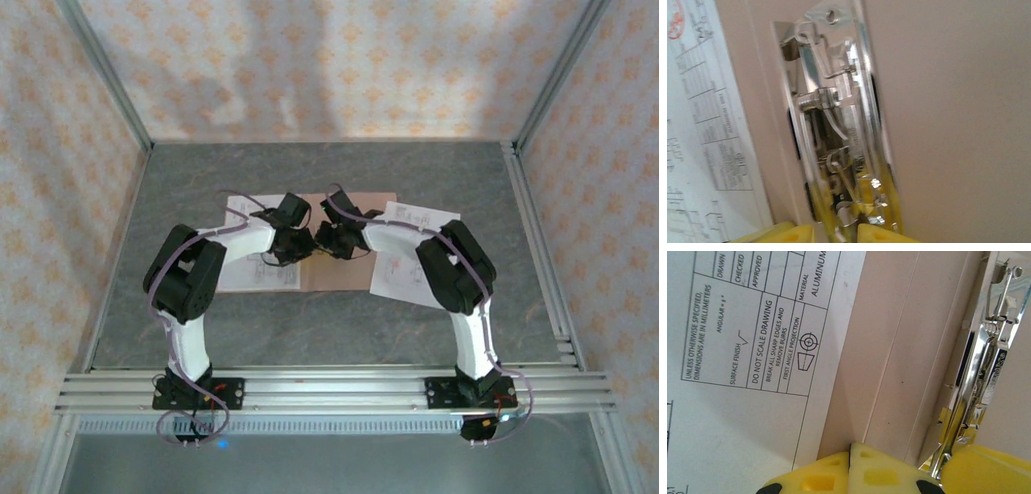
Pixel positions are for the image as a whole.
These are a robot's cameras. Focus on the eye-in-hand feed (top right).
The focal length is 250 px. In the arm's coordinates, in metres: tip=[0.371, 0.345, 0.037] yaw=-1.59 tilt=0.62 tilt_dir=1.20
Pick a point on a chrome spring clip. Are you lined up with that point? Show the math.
Chrome spring clip: pixel (833, 119)
Going straight down, the gripper lands at: (846, 226)
Gap right in the image: about -0.008 m
Gap up in the image: about 0.042 m
Image right, in the arm's axes = (cos(yaw), sin(yaw)) = (cos(-1.59), sin(-1.59)) = (-0.019, -1.000)
Image up, in the arm's axes = (-sin(yaw), cos(yaw)) = (1.000, -0.019)
Move = gap right * image right + gap up * image up = -0.008 * (-0.019, -1.000) + 0.042 * (1.000, -0.019) = (0.042, 0.007) m
Goal = tip + move = (0.371, 0.345) + (0.042, 0.007) = (0.413, 0.352) m
Length of the move = sqrt(0.042^2 + 0.007^2) = 0.043 m
Lined up (within 0.02 m)? 0.043 >= 0.02, so no
